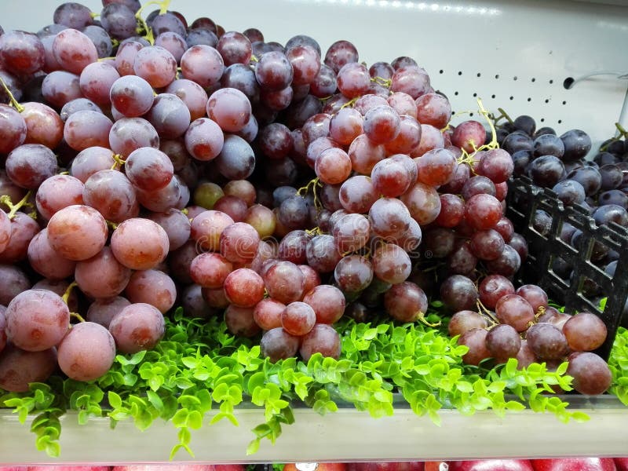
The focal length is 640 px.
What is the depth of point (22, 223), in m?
0.29
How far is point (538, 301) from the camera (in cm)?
33.3
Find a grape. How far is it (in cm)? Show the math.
Location: (36, 319)
Edges: (6, 333), (67, 307)
Apparent span = √((67 - 6)² + (333 - 307)²) = 66 px
Real span ≈ 2.6 cm
Depth = focal length · real span / apparent span = 640 · 2.6 / 66 = 25.2 cm
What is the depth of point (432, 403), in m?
0.28
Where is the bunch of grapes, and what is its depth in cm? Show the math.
Location: (532, 333)
Edges: (458, 311), (609, 369)
Apparent span = √((609 - 458)² + (369 - 311)²) = 162 px
Real span ≈ 7.7 cm
Depth = focal length · real span / apparent span = 640 · 7.7 / 162 = 30.4 cm
